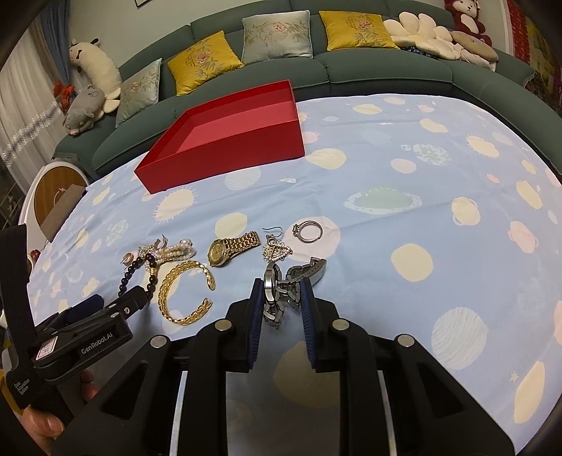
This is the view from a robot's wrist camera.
* **point-to-point distance the surface at 279,288–the surface at 380,175:** 15.7 cm
* **the surface at 306,208 depth from viewpoint:** 19.7 cm
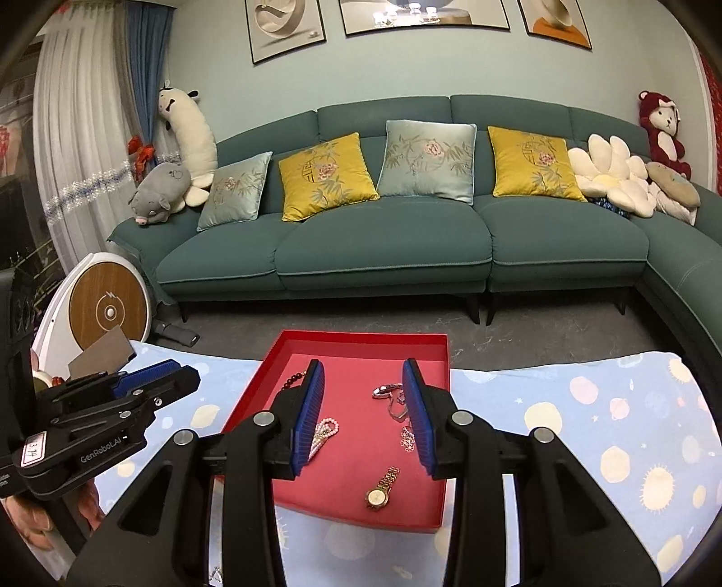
* **point-to-point distance the surface at 351,271–the surface at 542,295:** 84.5 cm
* **the surface at 231,366 depth from viewpoint:** 41.8 cm
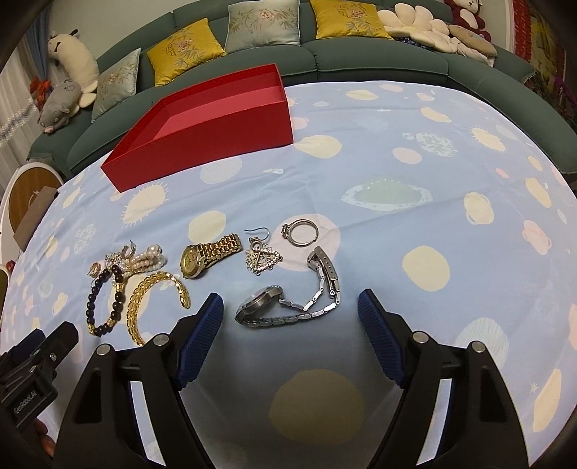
* **point-to-point distance the surface at 303,117–the surface at 437,125:** 17.9 cm
* **the surface at 343,268 depth from viewpoint:** 13.2 cm
